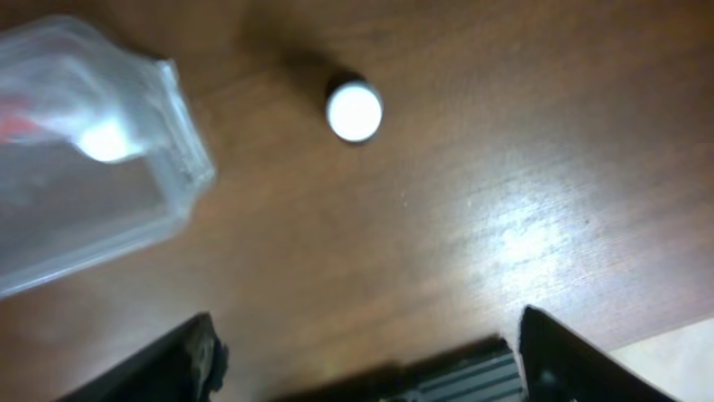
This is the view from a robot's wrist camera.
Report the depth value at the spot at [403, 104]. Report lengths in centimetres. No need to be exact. Around 30 cm.
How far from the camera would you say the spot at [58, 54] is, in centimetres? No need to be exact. 20 cm from the camera.
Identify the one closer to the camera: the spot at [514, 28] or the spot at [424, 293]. I'd say the spot at [514, 28].
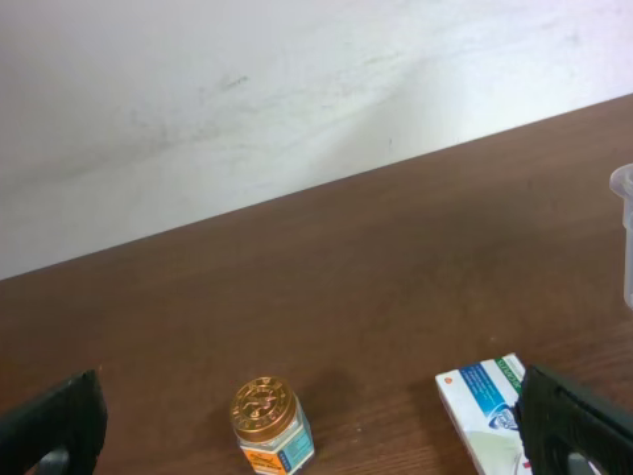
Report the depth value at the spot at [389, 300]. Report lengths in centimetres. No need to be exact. Around 37 cm.
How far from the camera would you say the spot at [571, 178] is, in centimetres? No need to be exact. 46 cm from the camera.
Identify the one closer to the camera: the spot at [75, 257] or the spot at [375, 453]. I'd say the spot at [375, 453].
